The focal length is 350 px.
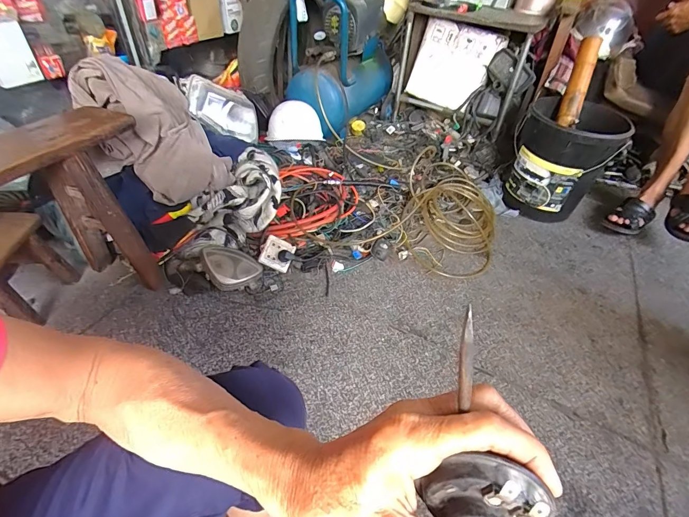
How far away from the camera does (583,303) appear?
104.5cm

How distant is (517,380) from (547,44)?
1.42 meters

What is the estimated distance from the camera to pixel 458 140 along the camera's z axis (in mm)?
1599

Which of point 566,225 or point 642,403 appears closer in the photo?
point 642,403

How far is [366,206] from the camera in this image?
1199 millimetres

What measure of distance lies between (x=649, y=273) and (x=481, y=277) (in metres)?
0.59

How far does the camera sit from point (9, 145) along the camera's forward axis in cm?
78.5

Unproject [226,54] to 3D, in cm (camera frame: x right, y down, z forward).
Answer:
(-60.5, -104.3, 181.5)

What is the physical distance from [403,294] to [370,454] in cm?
85.7

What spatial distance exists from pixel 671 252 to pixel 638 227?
0.466 ft

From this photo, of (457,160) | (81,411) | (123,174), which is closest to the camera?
(81,411)

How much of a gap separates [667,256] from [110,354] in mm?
1653

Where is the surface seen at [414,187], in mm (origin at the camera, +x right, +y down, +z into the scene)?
(261, -265, 1324)

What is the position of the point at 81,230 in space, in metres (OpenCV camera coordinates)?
(-0.690, -0.074, 0.929)

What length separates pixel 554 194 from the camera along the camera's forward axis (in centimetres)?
126.9

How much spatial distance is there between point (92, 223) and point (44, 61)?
0.50 metres

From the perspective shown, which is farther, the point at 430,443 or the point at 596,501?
the point at 596,501

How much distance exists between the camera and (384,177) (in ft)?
4.49

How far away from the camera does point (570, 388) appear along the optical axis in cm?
83.7

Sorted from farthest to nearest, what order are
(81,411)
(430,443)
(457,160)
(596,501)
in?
(457,160)
(596,501)
(81,411)
(430,443)

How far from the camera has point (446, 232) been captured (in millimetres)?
1237

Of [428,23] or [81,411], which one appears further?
[428,23]

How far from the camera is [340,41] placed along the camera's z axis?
1.43 m
